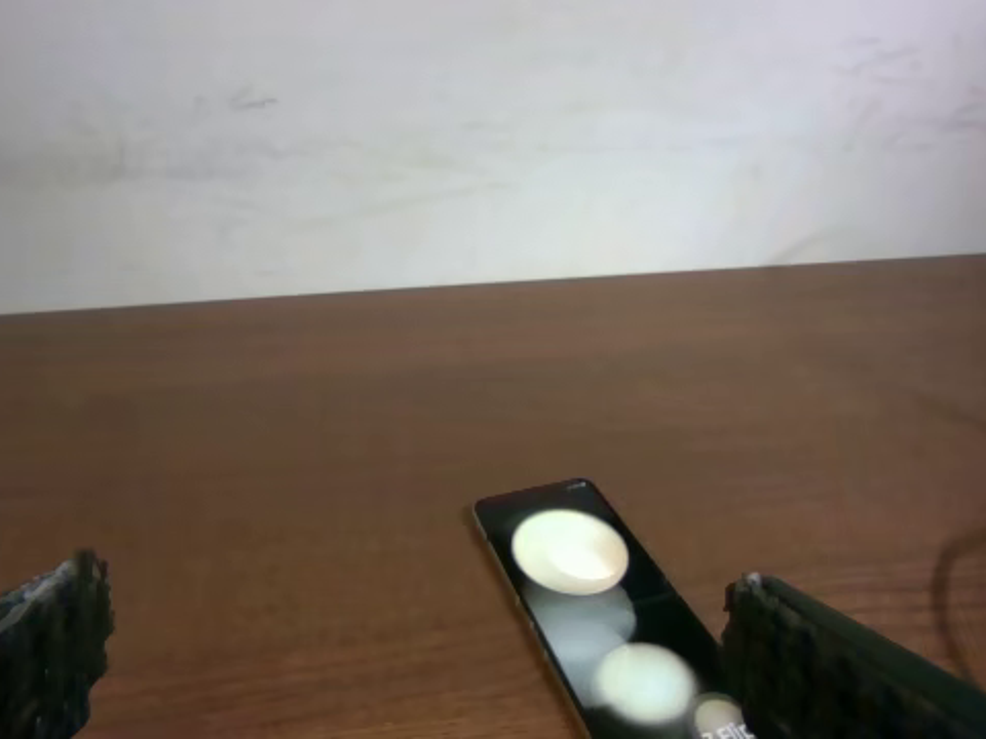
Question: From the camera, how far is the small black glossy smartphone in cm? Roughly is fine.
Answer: about 28 cm

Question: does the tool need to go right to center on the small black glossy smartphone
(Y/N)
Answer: Y

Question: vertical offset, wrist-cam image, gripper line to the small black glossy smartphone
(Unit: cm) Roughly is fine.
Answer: down 16 cm

